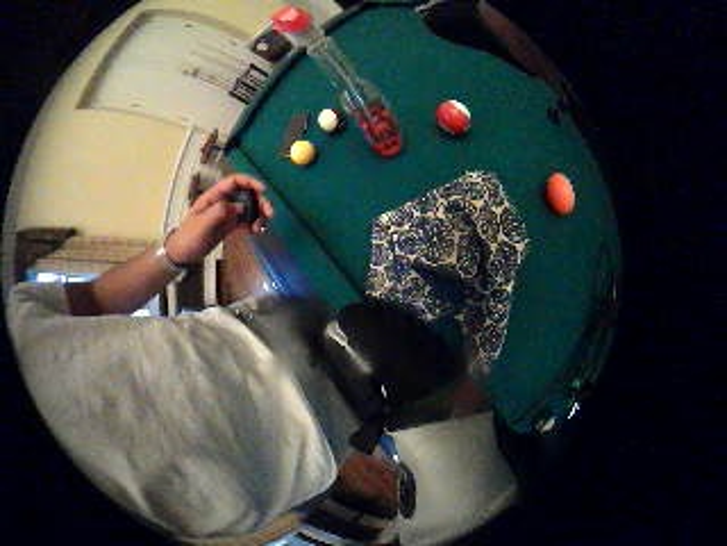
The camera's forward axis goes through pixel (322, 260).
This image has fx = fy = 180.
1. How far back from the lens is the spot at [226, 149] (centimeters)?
68.1 centimeters.
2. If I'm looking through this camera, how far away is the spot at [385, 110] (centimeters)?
19.5 centimeters.
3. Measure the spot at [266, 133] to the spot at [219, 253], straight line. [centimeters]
217.2 centimeters.
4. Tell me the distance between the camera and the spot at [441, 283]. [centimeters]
14.2 centimeters.
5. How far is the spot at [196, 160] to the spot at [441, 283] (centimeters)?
267.1 centimeters.
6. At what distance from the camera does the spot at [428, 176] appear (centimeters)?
23.3 centimeters.
